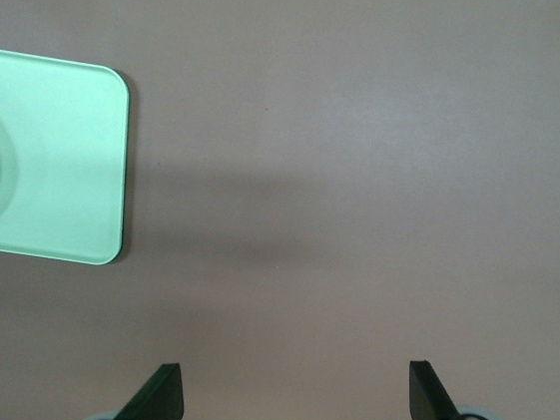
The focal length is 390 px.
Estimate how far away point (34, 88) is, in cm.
49.9
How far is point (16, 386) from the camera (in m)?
0.59
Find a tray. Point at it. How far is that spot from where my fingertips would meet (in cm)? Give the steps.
Where the fingertips would meet: at (296, 368), depth ≈ 16.4 cm
Tray: at (63, 107), depth ≈ 50.3 cm
Forward = object depth − fingertip depth = 50.3 − 16.4 = 33.9 cm
Right of the fingertips ≈ -32.9 cm
Down from the fingertips ≈ -21.9 cm
Straight-line distance = √(forward² + right² + down²) = √(33.9² + (-32.9)² + (-21.9)²) = 52.1 cm
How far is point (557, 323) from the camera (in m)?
0.55
